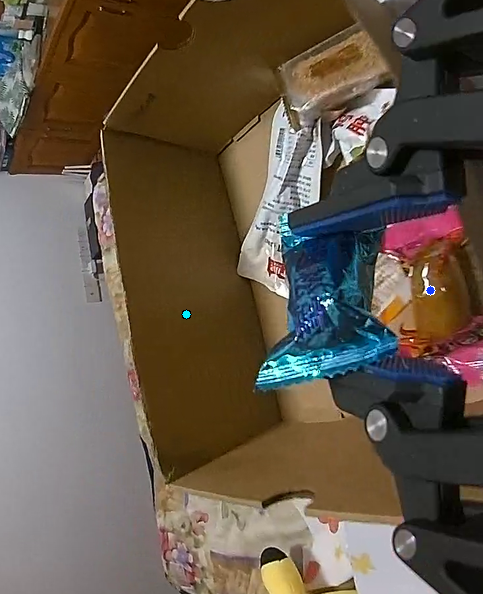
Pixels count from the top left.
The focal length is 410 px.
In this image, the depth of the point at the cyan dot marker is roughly 32 centimeters.
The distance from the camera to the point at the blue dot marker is 20 centimeters.
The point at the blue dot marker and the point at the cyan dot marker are 19 centimeters apart.
